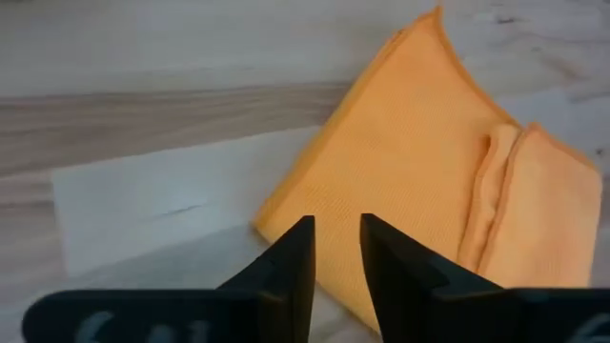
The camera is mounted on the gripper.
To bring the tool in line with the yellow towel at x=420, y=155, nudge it right.
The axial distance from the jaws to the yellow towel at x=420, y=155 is 3.8 inches.
